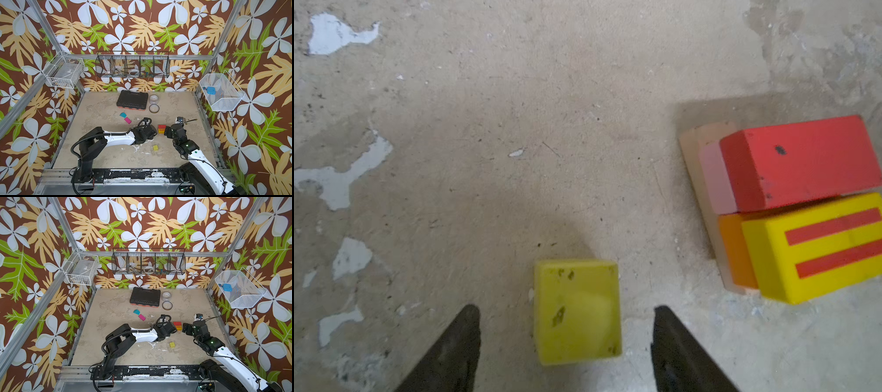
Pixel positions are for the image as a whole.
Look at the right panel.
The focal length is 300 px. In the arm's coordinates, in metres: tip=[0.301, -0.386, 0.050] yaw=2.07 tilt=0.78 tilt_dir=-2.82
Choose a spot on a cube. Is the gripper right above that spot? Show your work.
Cube: pixel (577, 312)
Spot straight below the gripper: (559, 321)
Gap right in the picture ~ 0.007 m
Gap up in the picture ~ 0.003 m
Picture right, in the arm's axes = (cos(yaw), sin(yaw)) = (cos(2.07), sin(2.07)) = (-0.479, 0.878)
Picture up, in the arm's axes = (-sin(yaw), cos(yaw)) = (-0.878, -0.479)
Move = gap right * picture right + gap up * picture up = 0.007 * (-0.479, 0.878) + 0.003 * (-0.878, -0.479) = (-0.006, 0.005) m
Goal = tip + move = (0.301, -0.386) + (-0.006, 0.005) = (0.295, -0.381) m
Distance to move = sqrt((-0.006)**2 + 0.005**2) = 0.008 m
Lined up (within 0.02 m)? 0.008 < 0.02, so yes
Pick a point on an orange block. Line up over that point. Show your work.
Orange block: pixel (735, 251)
Spot straight below the gripper: (559, 321)
Gap right in the picture ~ 0.077 m
Gap up in the picture ~ 0.023 m
Picture right, in the arm's axes = (cos(yaw), sin(yaw)) = (cos(2.07), sin(2.07)) = (-0.479, 0.878)
Picture up, in the arm's axes = (-sin(yaw), cos(yaw)) = (-0.878, -0.479)
Move = gap right * picture right + gap up * picture up = 0.077 * (-0.479, 0.878) + 0.023 * (-0.878, -0.479) = (-0.057, 0.057) m
Goal = tip + move = (0.301, -0.386) + (-0.057, 0.057) = (0.244, -0.329) m
Distance to move = sqrt((-0.057)**2 + 0.057**2) = 0.081 m
Lined up to begin with (within 0.02 m)? 0.081 >= 0.02, so no
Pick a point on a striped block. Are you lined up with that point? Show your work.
Striped block: pixel (826, 246)
Spot straight below the gripper: (559, 321)
Gap right in the picture ~ 0.097 m
Gap up in the picture ~ 0.023 m
Picture right, in the arm's axes = (cos(yaw), sin(yaw)) = (cos(2.07), sin(2.07)) = (-0.479, 0.878)
Picture up, in the arm's axes = (-sin(yaw), cos(yaw)) = (-0.878, -0.479)
Move = gap right * picture right + gap up * picture up = 0.097 * (-0.479, 0.878) + 0.023 * (-0.878, -0.479) = (-0.067, 0.074) m
Goal = tip + move = (0.301, -0.386) + (-0.067, 0.074) = (0.234, -0.312) m
Distance to move = sqrt((-0.067)**2 + 0.074**2) = 0.100 m
Lined up (within 0.02 m)? 0.100 >= 0.02, so no
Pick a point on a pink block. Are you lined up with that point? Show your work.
Pink block: pixel (716, 179)
Spot straight below the gripper: (559, 321)
Gap right in the picture ~ 0.072 m
Gap up in the picture ~ 0.051 m
Picture right, in the arm's axes = (cos(yaw), sin(yaw)) = (cos(2.07), sin(2.07)) = (-0.479, 0.878)
Picture up, in the arm's axes = (-sin(yaw), cos(yaw)) = (-0.878, -0.479)
Move = gap right * picture right + gap up * picture up = 0.072 * (-0.479, 0.878) + 0.051 * (-0.878, -0.479) = (-0.079, 0.039) m
Goal = tip + move = (0.301, -0.386) + (-0.079, 0.039) = (0.222, -0.347) m
Distance to move = sqrt((-0.079)**2 + 0.039**2) = 0.088 m
Lined up (within 0.02 m)? 0.088 >= 0.02, so no
